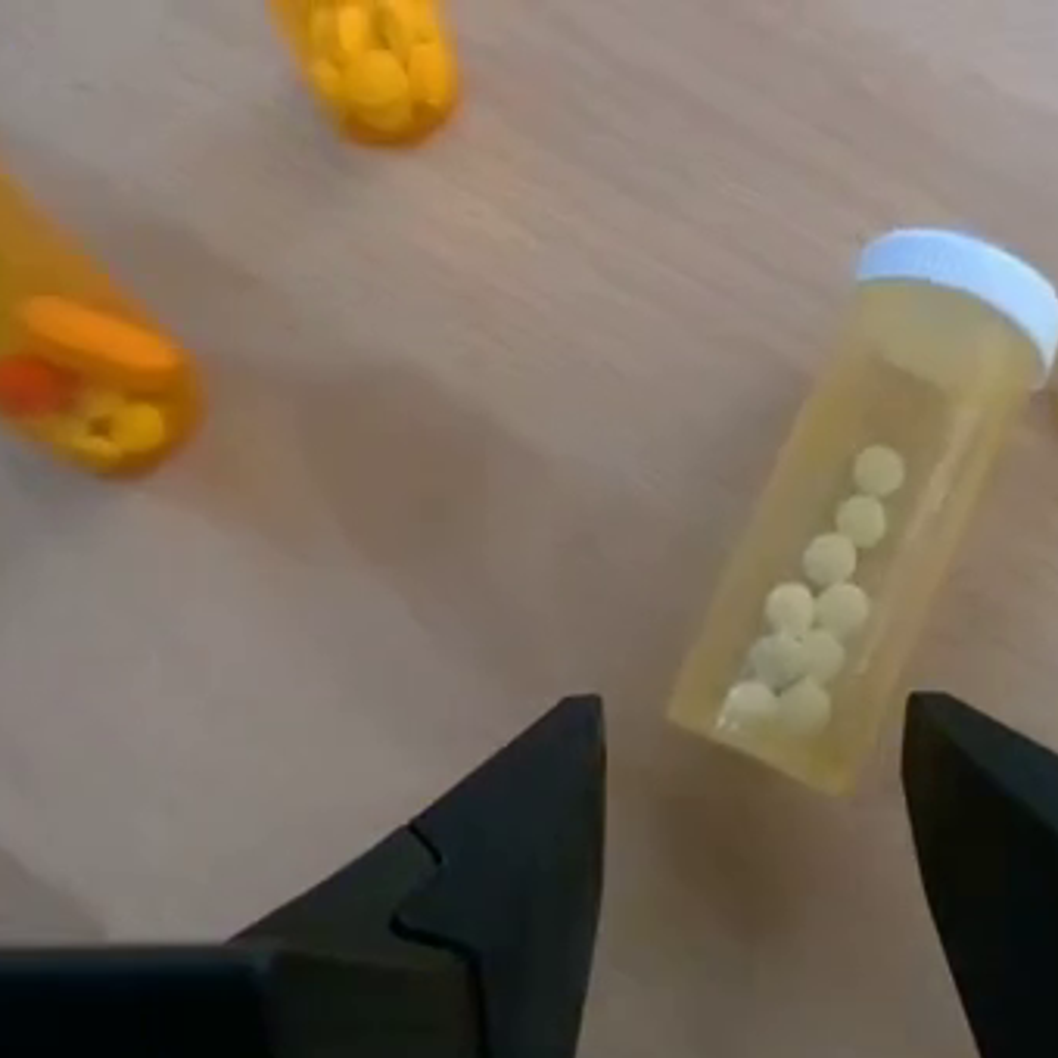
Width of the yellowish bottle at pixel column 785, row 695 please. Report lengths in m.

0.023 m

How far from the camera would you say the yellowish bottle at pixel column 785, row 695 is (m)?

0.110 m

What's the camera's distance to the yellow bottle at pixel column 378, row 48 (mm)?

140 mm

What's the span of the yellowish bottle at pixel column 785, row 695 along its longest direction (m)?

0.061 m

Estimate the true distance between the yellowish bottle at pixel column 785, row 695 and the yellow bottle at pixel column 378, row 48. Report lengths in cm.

10.6 cm

